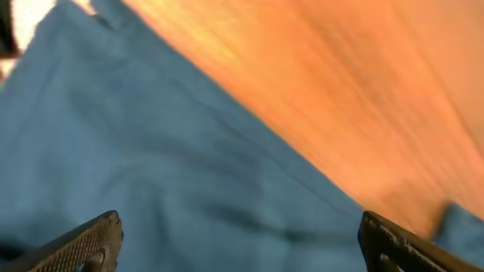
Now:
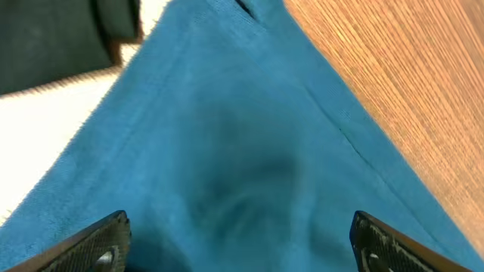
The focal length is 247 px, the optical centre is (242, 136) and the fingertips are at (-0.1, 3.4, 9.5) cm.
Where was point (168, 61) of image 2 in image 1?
[45, 71]
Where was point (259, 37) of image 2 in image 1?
[119, 44]
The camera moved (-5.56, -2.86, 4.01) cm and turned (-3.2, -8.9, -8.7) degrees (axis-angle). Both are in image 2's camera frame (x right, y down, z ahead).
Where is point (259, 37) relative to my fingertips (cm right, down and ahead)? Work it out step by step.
Match in image 1: (119, 44)
Lens distortion: small
With the camera's turn undone = (119, 44) rotated by (3.2, 8.9, 8.7) degrees = (177, 20)
Parallax in x = 177 − 259 = -82 px
Pixels from centre = 177 − 242 = -65 px
Depth = (focal length × move right − pixels from centre × move ahead) ÷ parallax = (247 × (-5.56) − (-65) × 4.01) ÷ (-82) = (-1373.32 − (-260.65)) ÷ (-82) = -1112.67 ÷ (-82) = 13.6 cm
Right of the camera = (x − centre x) × depth ÷ focal length = (259 − 242) × 13.6 ÷ 247 = 0.9 cm
Down from the camera = (y − centre y) × depth ÷ focal length = (37 − 136) × 13.6 ÷ 247 = -5.5 cm
From the fingertips = (right, down, depth) − fingertips = (0.9, -5.5, 13.6) − (-0.1, 3.4, 9.5) = (1.0, -8.9, 4.1) cm
Between the fingers? no
